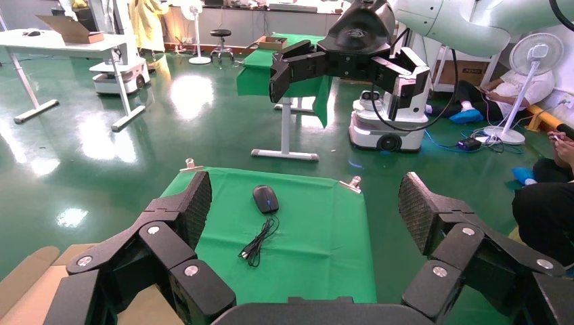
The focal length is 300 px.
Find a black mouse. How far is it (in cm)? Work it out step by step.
Pixel: (266, 199)
Endpoints: (259, 185), (271, 213)
Size in the image = √((271 − 259)² + (213 − 185)²) = 30 px
Physical size ≈ 8.8 cm
Distance = focal length × physical size ÷ size in the image = 300 × 8.8 ÷ 30 = 88.0 cm
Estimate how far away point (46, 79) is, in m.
3.804
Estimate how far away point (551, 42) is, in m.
2.428
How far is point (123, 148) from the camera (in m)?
2.494
